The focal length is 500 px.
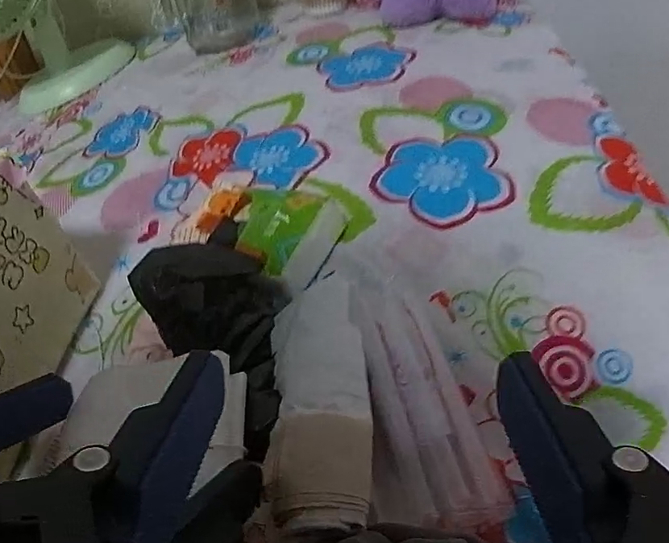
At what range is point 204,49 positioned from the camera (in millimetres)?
490

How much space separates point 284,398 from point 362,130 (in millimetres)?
214

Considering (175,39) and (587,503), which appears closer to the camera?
(587,503)

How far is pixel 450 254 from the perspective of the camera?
0.761 ft

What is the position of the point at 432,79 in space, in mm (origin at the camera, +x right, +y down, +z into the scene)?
(75, -148, 357)

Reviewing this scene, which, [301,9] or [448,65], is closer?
[448,65]

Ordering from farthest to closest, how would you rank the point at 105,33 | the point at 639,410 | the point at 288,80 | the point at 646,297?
the point at 105,33, the point at 288,80, the point at 646,297, the point at 639,410

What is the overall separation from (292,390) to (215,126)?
10.68 inches

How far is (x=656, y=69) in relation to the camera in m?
0.575

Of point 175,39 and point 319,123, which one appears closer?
point 319,123

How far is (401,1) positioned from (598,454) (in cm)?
46.3

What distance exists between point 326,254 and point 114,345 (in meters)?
0.118

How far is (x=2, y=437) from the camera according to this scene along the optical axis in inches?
5.27

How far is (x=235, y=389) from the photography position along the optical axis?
0.161 metres

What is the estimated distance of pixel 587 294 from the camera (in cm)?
19.9

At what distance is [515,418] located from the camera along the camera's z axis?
3.97 inches

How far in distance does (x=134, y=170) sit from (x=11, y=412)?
248mm

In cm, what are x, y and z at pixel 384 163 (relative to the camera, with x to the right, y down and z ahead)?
(3.0, -6.4, 29.1)

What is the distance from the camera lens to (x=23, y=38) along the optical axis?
24.35 inches

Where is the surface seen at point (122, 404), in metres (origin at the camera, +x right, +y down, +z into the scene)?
(-0.073, 0.047, 0.157)

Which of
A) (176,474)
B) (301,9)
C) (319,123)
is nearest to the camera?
(176,474)

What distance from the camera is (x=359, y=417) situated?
147 millimetres

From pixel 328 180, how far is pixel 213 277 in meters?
0.118
